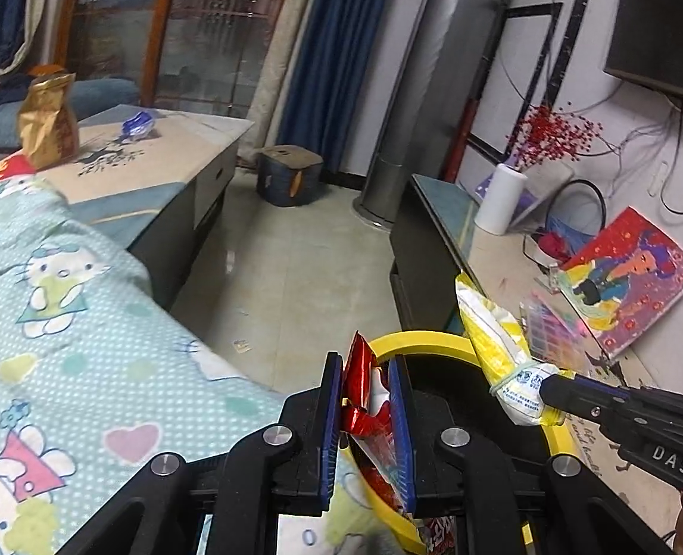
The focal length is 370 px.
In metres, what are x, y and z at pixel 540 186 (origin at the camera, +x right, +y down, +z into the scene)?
(0.643, -0.296, 1.034)

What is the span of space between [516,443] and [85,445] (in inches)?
17.10

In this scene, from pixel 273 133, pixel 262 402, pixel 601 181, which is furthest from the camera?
pixel 273 133

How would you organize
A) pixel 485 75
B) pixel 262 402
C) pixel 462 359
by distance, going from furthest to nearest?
pixel 485 75 → pixel 462 359 → pixel 262 402

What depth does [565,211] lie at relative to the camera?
0.958 meters

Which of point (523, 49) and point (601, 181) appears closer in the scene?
point (601, 181)

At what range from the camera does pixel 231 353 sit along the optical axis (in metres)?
0.983

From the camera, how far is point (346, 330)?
1183mm

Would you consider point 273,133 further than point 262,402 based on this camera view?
Yes

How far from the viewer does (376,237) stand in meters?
1.769

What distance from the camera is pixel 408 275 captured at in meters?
1.163

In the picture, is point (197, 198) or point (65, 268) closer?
point (65, 268)

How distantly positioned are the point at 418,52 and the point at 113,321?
172.7 centimetres

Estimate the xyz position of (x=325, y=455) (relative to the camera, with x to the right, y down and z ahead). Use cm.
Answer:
(-0.4, 3.7, 7.0)

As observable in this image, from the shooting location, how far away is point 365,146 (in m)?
2.077

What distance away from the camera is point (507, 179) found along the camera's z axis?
915 millimetres

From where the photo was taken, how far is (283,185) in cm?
173.4

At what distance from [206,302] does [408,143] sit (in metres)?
1.173

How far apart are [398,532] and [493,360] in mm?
147

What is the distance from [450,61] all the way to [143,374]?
5.775 ft

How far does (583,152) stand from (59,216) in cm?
116.3

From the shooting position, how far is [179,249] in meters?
0.978

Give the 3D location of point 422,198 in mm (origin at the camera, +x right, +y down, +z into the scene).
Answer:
(257, -253, 1131)
